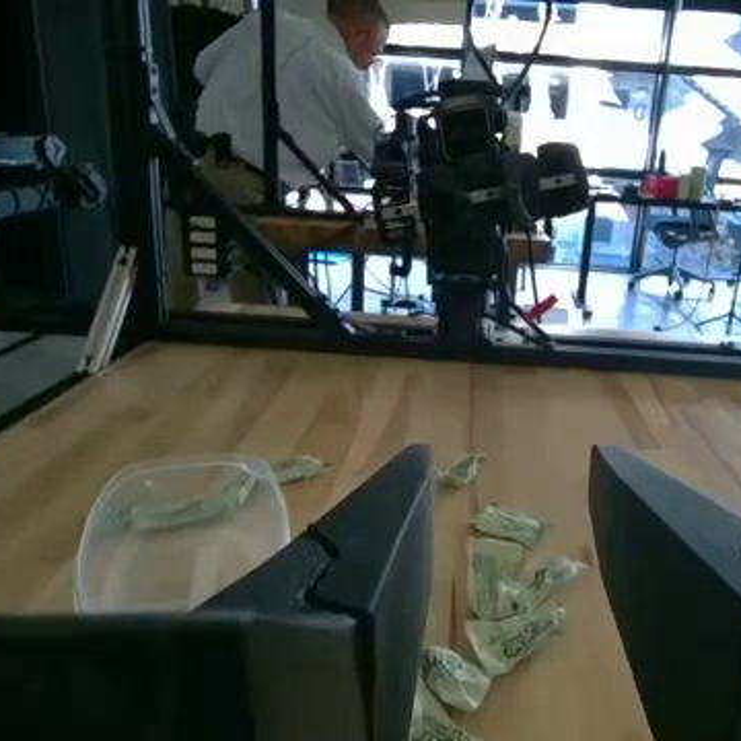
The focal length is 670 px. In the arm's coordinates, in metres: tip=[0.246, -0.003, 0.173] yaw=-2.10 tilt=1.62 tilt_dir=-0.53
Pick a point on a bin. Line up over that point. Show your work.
Bin: pixel (180, 513)
Where the gripper would land: below the image
Gap right in the image ≈ -0.186 m
Gap up in the image ≈ 0.276 m
Image right, in the arm's axes = (cos(yaw), sin(yaw)) = (cos(-2.10), sin(-2.10)) = (-0.505, -0.863)
Image up, in the arm's axes = (-sin(yaw), cos(yaw)) = (0.863, -0.505)
Move = gap right * image right + gap up * image up = -0.186 * (-0.505, -0.863) + 0.276 * (0.863, -0.505) = (0.332, 0.021) m
New position = tip + move = (0.246, -0.003) + (0.332, 0.021) = (0.578, 0.018) m
Length of the move = sqrt(0.332^2 + 0.021^2) = 0.333 m
Lined up before the move (within 0.02 m)? 0.333 >= 0.02, so no
